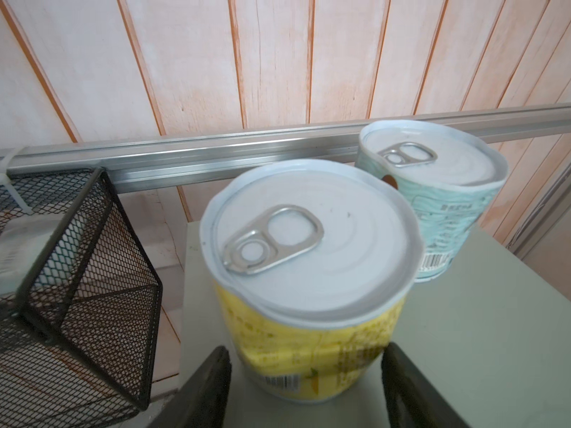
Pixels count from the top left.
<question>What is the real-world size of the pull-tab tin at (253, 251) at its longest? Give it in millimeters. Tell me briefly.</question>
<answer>Around 33 mm long.</answer>
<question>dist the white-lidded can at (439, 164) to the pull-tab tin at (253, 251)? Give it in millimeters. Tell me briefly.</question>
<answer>Approximately 104 mm.</answer>
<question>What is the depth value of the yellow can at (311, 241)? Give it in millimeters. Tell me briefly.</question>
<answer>Roughly 78 mm.</answer>
